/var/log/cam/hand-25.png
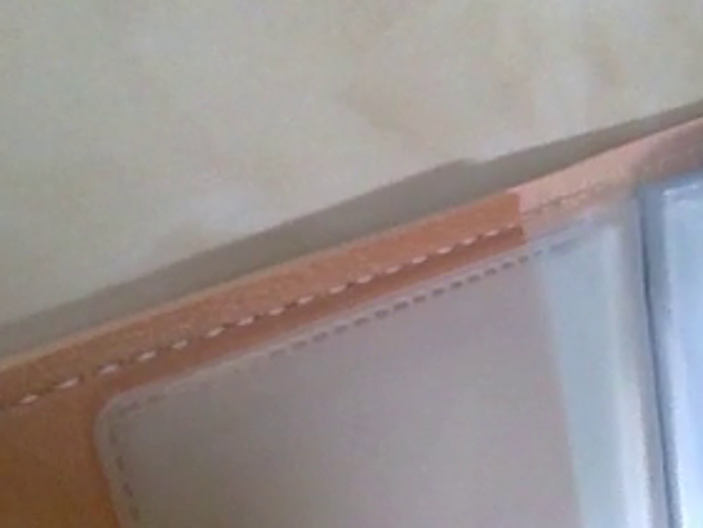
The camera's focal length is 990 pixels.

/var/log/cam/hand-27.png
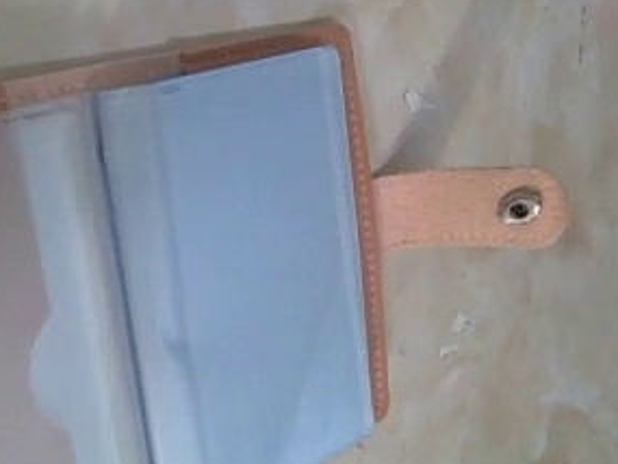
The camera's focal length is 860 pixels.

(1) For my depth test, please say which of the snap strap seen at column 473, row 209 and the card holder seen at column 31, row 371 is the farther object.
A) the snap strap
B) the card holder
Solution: A
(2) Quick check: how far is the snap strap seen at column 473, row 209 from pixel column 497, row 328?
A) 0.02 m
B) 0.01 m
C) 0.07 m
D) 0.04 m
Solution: C
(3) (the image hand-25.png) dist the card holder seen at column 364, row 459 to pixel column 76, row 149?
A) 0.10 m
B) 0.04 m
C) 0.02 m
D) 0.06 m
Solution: B
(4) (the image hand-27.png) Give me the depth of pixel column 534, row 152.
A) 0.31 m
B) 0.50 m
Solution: A
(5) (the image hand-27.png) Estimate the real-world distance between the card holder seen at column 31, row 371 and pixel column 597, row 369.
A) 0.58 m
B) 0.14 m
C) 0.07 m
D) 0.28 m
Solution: D
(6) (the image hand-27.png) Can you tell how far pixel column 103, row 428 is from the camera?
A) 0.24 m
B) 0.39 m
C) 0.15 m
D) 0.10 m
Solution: C
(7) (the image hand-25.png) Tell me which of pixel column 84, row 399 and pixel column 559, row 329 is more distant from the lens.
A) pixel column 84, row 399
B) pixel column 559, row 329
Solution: B
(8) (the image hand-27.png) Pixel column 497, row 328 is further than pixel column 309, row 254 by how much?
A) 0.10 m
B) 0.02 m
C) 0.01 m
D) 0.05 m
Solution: A
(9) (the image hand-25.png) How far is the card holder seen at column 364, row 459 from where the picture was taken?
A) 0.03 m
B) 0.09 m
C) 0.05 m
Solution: B
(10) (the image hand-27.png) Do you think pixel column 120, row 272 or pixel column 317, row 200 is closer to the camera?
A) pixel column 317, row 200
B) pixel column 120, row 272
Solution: B
